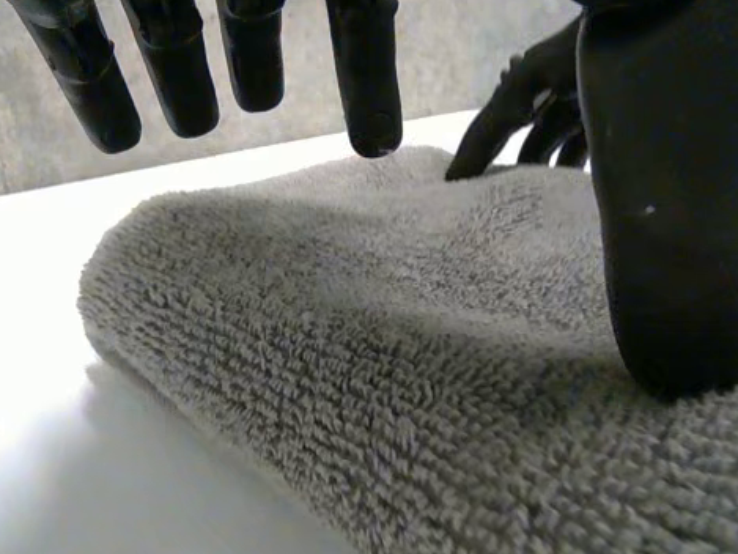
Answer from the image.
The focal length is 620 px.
In terms of distance from the camera, does the surface at (x=307, y=128) exceed the surface at (x=120, y=164)?
(A) No (B) Yes
B

Which of the surface at (x=288, y=148) and the surface at (x=74, y=493) is at the greater distance from the camera?
(A) the surface at (x=288, y=148) (B) the surface at (x=74, y=493)
A

The surface at (x=436, y=137) farther than the surface at (x=35, y=210) by?
(A) 11.7 centimetres (B) 21.8 centimetres (C) 3.3 centimetres (D) 6.2 centimetres
B

What depth does the camera see the surface at (x=273, y=129) at?
(A) 72.8 centimetres (B) 114.3 centimetres
A

Find the real distance, not the image one, between the surface at (x=35, y=210) and the surface at (x=288, y=148).
(A) 134.9 centimetres (B) 28.3 centimetres (C) 61.8 centimetres
B

